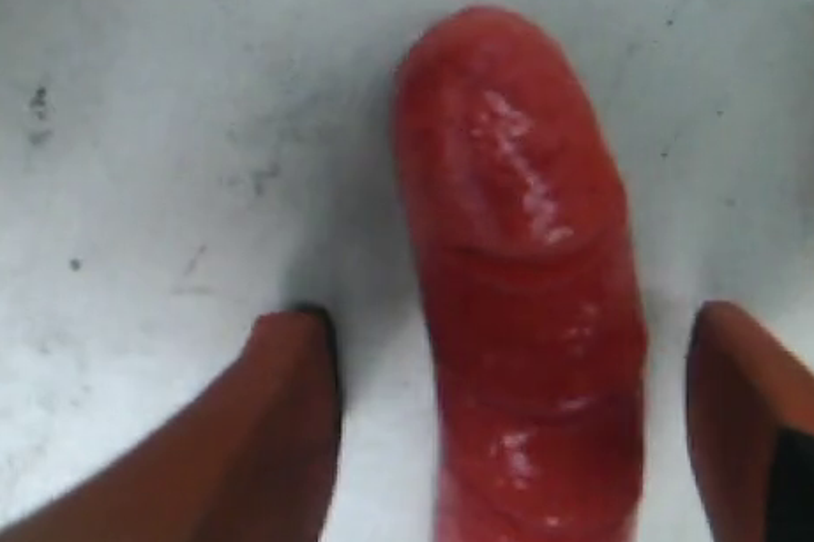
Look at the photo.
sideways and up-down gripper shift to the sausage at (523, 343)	right: 0.0 in, up: 0.6 in
